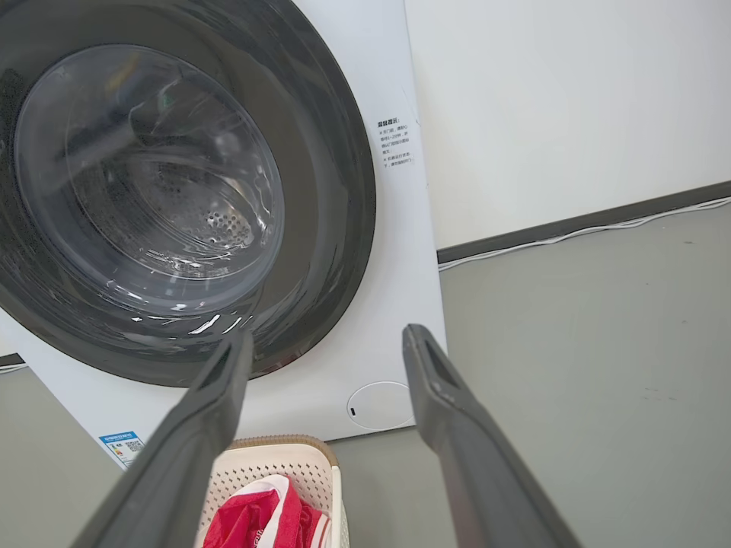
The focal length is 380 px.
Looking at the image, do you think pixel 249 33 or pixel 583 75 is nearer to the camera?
pixel 249 33

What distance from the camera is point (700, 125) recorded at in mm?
905

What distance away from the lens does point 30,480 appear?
694 mm

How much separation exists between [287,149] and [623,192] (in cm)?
95.2

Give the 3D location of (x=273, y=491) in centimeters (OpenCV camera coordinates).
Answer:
(-12.5, 29.9, 49.8)

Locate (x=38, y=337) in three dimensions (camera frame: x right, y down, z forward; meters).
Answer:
(-0.429, 0.084, 0.437)

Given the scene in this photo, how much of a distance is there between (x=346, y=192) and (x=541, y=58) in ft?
2.291

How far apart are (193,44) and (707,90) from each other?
3.513ft

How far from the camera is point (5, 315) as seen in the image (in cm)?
43.4

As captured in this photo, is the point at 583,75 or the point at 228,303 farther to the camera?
the point at 583,75

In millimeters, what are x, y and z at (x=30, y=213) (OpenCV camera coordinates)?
(-389, -71, 386)

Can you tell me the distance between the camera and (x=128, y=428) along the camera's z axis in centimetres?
56.9

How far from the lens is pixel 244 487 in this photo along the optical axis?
1.662 feet

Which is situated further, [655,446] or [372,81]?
[655,446]

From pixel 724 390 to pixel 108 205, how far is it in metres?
0.893

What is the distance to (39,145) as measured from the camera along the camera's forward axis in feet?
1.180

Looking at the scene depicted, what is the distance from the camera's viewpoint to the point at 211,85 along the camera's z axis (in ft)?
1.114

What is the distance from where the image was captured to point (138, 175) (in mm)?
413

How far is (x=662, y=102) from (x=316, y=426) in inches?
39.50

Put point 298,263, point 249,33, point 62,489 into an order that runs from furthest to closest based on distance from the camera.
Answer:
point 62,489 > point 298,263 > point 249,33

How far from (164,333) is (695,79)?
1.159 metres

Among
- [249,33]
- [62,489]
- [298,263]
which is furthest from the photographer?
[62,489]

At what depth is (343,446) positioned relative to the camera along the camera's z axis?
0.627 metres
